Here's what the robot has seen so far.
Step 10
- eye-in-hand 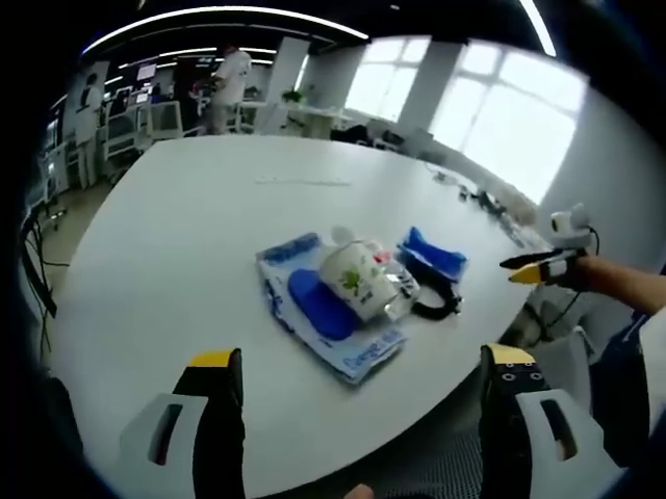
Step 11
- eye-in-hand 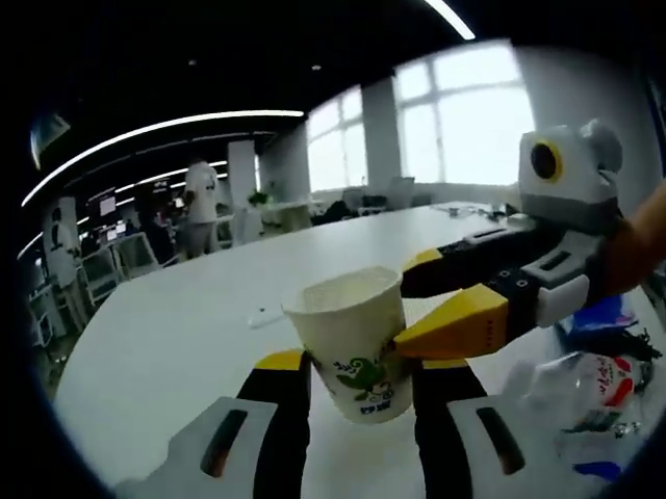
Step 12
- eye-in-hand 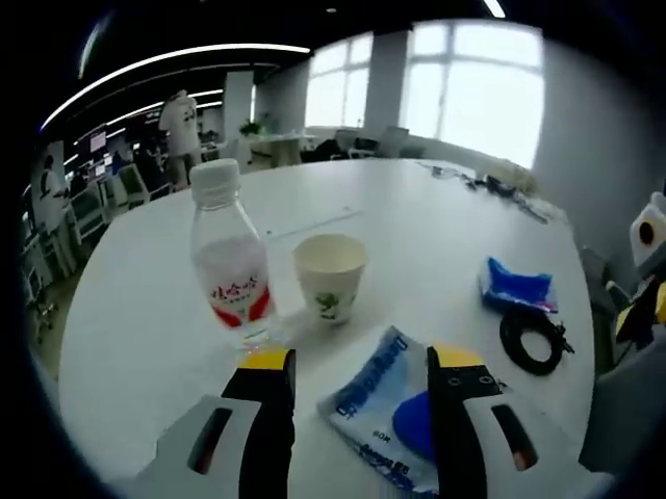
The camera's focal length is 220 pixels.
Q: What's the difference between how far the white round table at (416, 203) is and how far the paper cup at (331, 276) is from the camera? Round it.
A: Approximately 42 cm.
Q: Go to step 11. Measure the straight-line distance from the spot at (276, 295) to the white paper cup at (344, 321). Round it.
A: Approximately 30 cm.
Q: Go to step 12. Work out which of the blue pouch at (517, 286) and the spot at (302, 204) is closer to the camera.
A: The blue pouch at (517, 286).
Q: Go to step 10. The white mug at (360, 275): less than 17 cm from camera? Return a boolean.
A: False
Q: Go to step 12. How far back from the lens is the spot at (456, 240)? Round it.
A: Approximately 43 cm.
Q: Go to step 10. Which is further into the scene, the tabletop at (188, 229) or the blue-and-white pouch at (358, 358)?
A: The tabletop.
